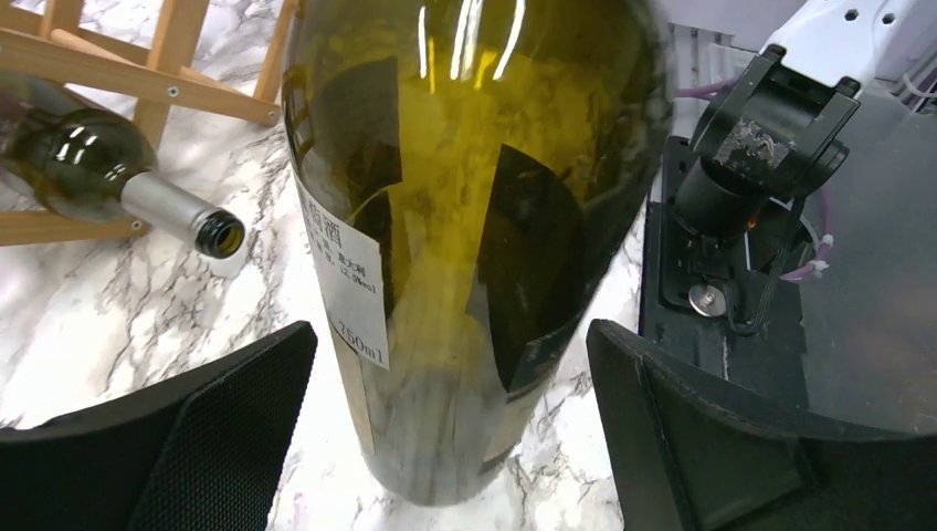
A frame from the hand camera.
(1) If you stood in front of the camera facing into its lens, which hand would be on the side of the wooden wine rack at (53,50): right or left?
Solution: right
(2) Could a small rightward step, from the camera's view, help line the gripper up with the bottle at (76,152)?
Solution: no
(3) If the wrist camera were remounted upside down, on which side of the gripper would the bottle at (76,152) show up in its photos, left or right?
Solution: right
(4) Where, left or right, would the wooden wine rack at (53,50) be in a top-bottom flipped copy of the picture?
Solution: left
